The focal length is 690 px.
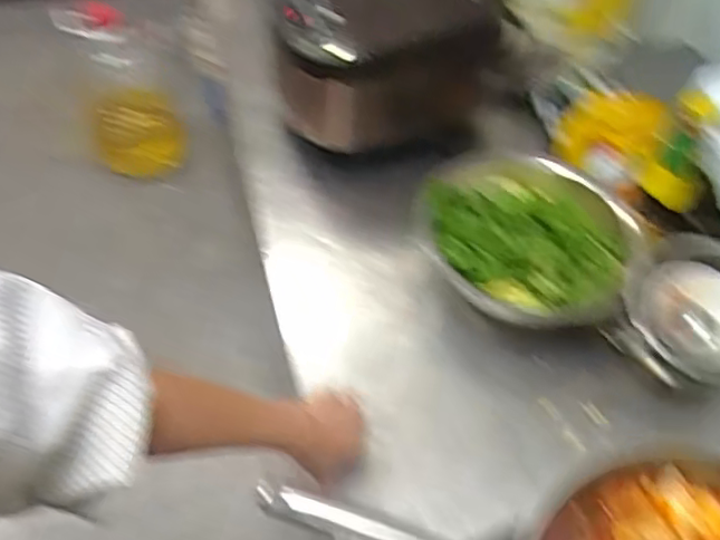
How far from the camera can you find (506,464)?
0.784 m

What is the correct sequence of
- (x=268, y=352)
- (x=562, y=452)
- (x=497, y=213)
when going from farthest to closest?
(x=268, y=352) > (x=497, y=213) > (x=562, y=452)

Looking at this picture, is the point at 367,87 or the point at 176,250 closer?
the point at 367,87

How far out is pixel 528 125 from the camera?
1.143 m

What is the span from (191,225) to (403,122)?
3.410 feet

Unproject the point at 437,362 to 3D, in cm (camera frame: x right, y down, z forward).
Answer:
(10.0, 11.9, 88.7)

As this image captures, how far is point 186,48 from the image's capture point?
215.4cm

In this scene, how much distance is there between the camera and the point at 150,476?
4.848 ft

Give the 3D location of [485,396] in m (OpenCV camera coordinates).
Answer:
(0.156, 0.158, 0.853)

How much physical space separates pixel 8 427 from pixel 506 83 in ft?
3.164

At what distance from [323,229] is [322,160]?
12.9cm

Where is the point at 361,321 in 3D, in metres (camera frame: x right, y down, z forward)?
(0.002, 0.069, 0.914)

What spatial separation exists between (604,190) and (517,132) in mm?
247

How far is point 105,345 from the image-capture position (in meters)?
0.445

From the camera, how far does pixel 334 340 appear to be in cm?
90.1

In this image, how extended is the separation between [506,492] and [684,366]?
10.09 inches

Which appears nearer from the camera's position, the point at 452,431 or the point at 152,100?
the point at 452,431

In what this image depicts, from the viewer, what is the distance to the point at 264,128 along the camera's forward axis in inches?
45.49

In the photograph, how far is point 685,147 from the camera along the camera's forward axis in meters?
0.830

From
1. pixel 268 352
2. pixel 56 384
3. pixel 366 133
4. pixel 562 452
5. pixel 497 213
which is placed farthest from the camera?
pixel 268 352

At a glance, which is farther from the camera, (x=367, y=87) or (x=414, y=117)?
(x=414, y=117)

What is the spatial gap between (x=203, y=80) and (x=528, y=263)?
4.902 feet

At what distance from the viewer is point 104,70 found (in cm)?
188.0
